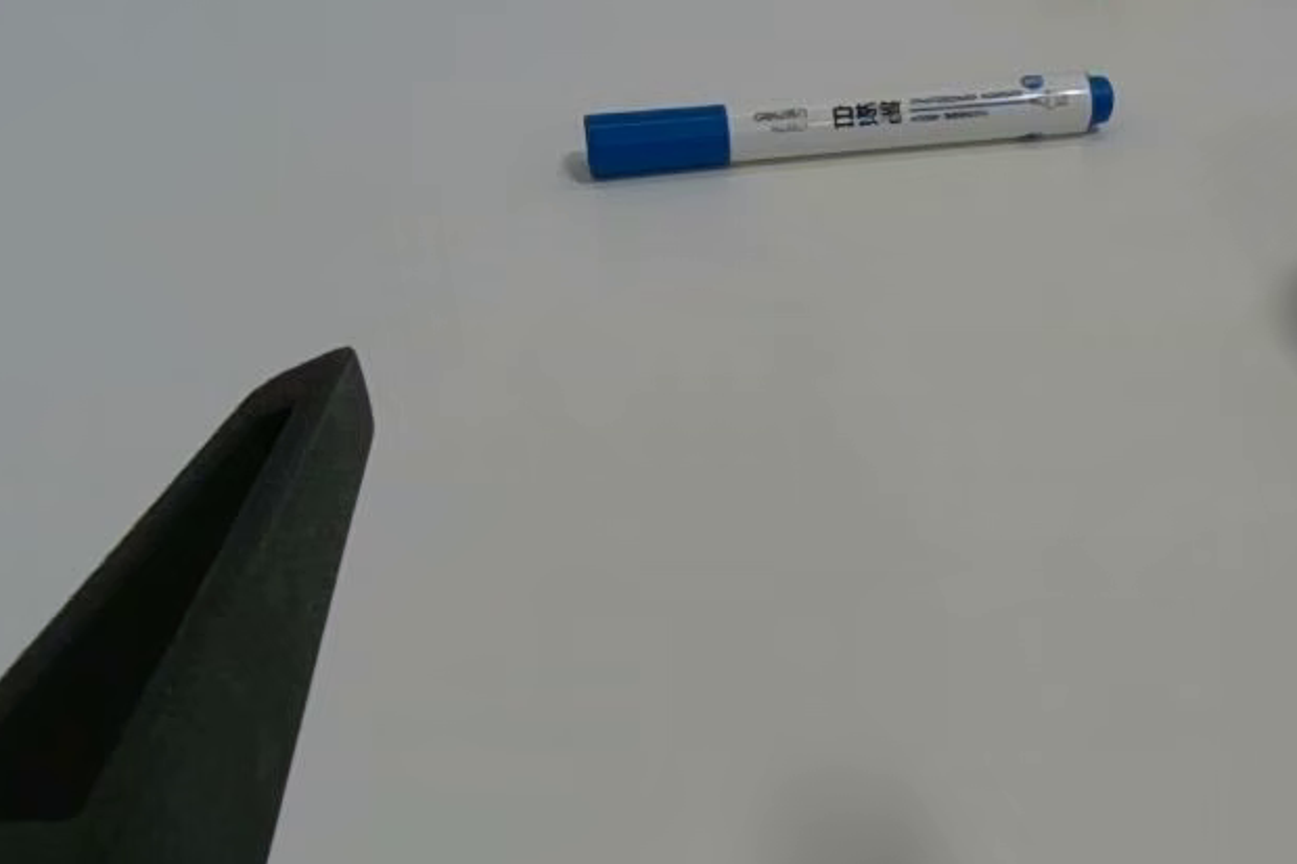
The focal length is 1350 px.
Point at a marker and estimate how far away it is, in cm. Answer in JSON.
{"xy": [1030, 105], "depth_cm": 36.3}
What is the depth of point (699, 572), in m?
0.253
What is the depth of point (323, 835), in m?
0.213
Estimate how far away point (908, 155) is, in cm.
36.8
